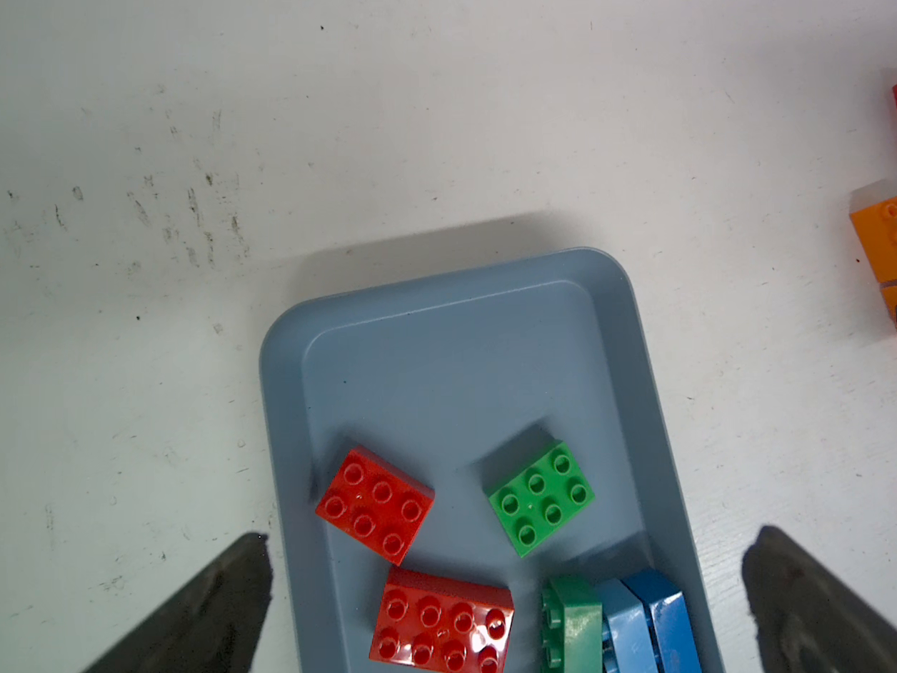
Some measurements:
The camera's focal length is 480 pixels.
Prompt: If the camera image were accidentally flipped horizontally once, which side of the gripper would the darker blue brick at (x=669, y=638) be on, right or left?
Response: Left

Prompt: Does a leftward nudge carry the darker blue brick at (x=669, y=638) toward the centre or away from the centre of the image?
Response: Toward the centre

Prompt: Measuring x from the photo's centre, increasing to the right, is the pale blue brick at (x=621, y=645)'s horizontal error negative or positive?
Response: Positive

